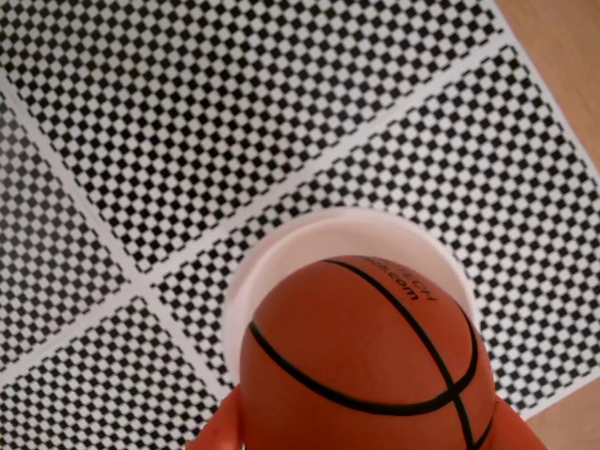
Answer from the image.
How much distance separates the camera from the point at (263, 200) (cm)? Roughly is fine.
Estimated at 21 centimetres.

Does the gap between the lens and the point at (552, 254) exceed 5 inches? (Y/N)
Y

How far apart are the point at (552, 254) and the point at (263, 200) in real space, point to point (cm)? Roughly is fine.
Looks like 19 centimetres.

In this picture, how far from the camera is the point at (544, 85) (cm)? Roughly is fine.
Roughly 19 centimetres from the viewpoint.

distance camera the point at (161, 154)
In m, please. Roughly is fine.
The point at (161, 154) sits about 0.20 metres away.

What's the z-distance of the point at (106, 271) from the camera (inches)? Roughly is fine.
It's 8 inches away.

